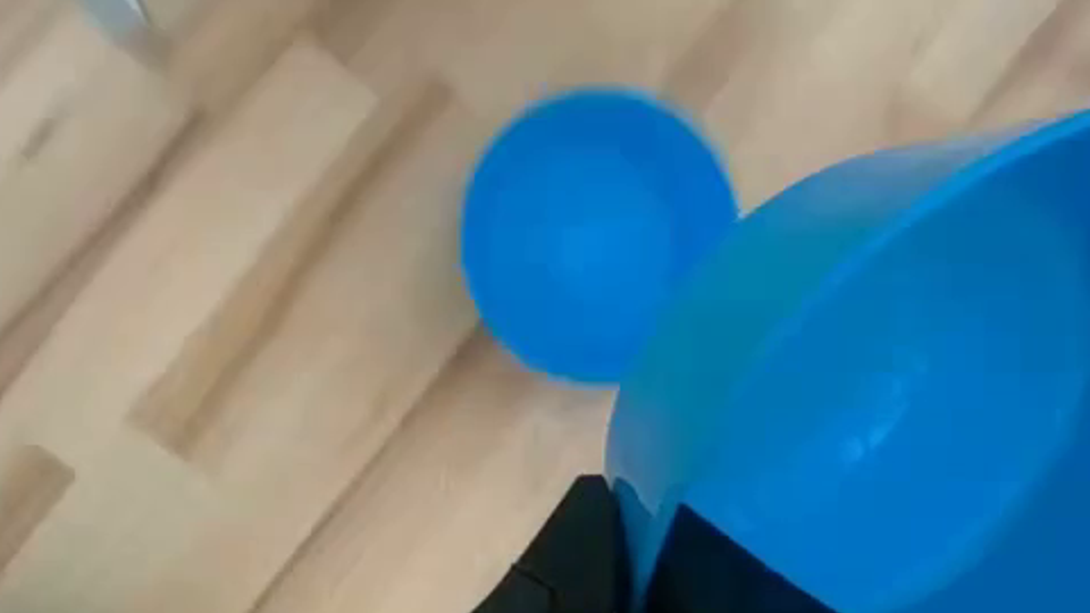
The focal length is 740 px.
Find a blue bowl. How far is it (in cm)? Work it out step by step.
Position in the image: (600, 210)
Endpoints: (499, 338), (666, 109)
Apparent size = sqrt((666 - 499)^2 + (338 - 109)^2) = 283 px
True size: about 11.8 cm
Distance from the camera = focal length * true size / apparent size = 740 * 11.8 / 283 = 30.9 cm
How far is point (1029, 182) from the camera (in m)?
0.112
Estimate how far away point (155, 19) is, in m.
0.295
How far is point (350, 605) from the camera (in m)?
0.343
